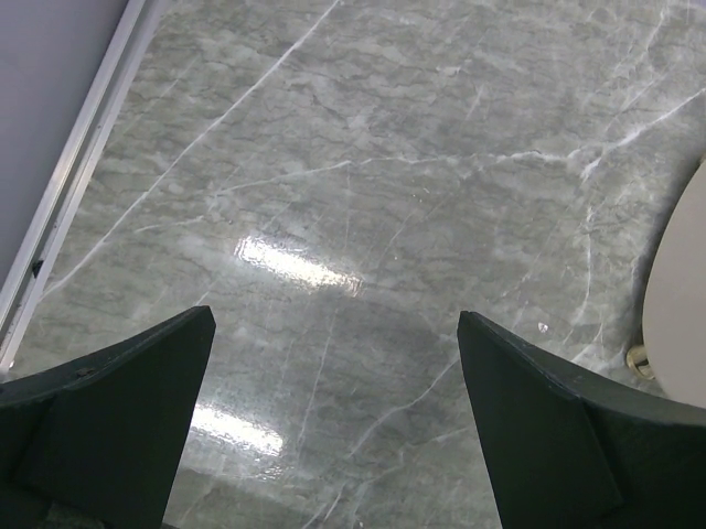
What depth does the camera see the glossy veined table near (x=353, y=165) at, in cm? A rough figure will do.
About 30 cm.
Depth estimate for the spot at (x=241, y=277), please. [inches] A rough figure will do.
About 11 in.
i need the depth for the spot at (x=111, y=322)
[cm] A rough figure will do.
About 28 cm.
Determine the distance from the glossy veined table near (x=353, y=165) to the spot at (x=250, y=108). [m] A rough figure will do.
About 0.08 m.
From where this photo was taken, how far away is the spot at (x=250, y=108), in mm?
About 297 mm.
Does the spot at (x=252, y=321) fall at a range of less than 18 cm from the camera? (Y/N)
N.
